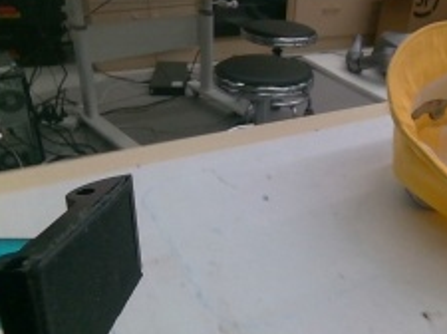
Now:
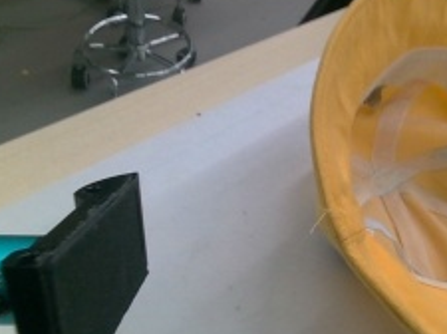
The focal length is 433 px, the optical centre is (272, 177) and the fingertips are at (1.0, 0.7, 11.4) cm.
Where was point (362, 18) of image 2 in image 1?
[421, 41]
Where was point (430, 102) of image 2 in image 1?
out of view
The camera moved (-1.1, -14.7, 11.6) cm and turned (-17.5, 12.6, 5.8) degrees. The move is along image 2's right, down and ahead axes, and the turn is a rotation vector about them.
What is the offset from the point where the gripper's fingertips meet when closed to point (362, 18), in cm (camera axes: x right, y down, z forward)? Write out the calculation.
In image 1: (421, 41)
Lens distortion: small
Corrected for the turn = (421, 41) rotated by (17.5, -12.6, -5.8) degrees = (312, -126)
Shift in y = -126 - 18 = -144 px
Pixels from centre = -126 - 177 = -303 px
Depth = (focal length × move down - pixels from centre × move ahead) / shift = (433 × (-14.7) - (-303) × 11.6) / (-144) = (-6365.1 - (-3514.8)) / (-144) = -2850.3 / (-144) = 19.8 cm
Right of the camera = (x - centre x) × depth / focal length = (362 - 272) × 19.8 / 433 = 4.1 cm
Down from the camera = (y - centre y) × depth / focal length = (18 - 177) × 19.8 / 433 = -7.3 cm
Offset = (right, down, depth) - fingertips = (4.1, -7.3, 19.8) - (1.0, 0.7, 11.4) = (3.1, -8.0, 8.4) cm
Between the fingers? no
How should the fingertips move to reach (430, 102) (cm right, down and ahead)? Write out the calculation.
In image 1: out of view, so can't triangulate
Estimated depth ≈ 29.0 cm
Right of the camera = (x - centre x) × depth / focal length = (430 - 272) × 29.0 / 433 = 10.6 cm
Down from the camera = (y - centre y) × depth / focal length = (102 - 177) × 29.0 / 433 = -5.0 cm
Offset = (right, down, depth) - fingertips = (10.6, -5.0, 29.0) - (1.0, 0.7, 11.4) = (9.6, -5.7, 17.6) cm
Between the fingers? no
